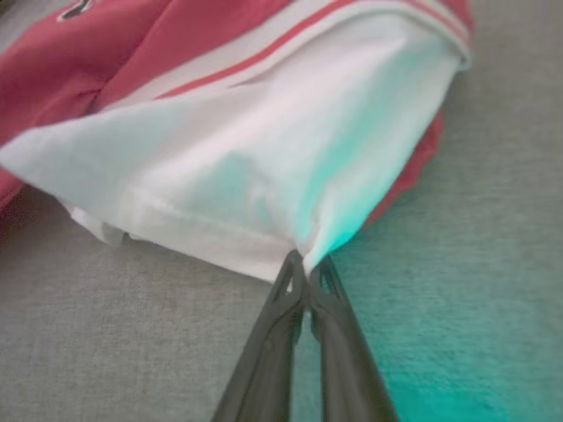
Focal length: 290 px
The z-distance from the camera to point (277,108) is 10.3 centimeters.
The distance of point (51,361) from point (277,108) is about 13.8 centimeters.
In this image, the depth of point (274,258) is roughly 10.4 centimeters.
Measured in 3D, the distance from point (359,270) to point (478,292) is 4.1 centimeters.
